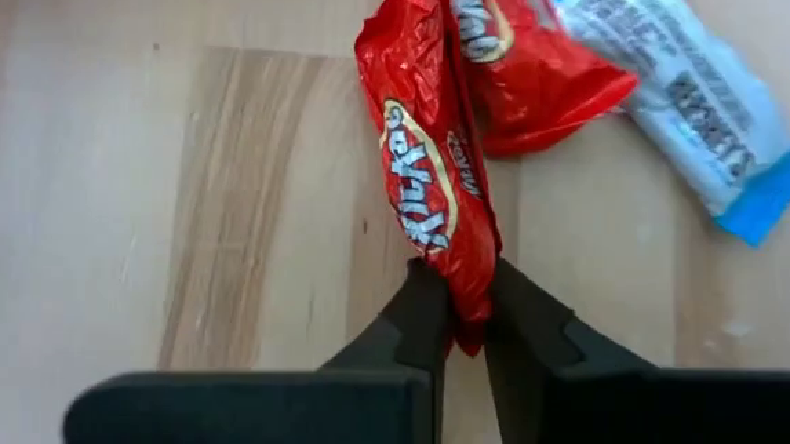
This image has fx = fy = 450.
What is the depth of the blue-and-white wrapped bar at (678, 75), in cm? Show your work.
True size ≈ 2.9 cm
Opposite edges: (632, 114), (722, 40)
Apparent size = √((722 − 632)² + (114 − 40)²) = 117 px
Depth = focal length × true size / apparent size = 450 × 2.9 / 117 = 11.2 cm
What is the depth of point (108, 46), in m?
0.112
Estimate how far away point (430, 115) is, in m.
0.092
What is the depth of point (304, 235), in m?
0.113
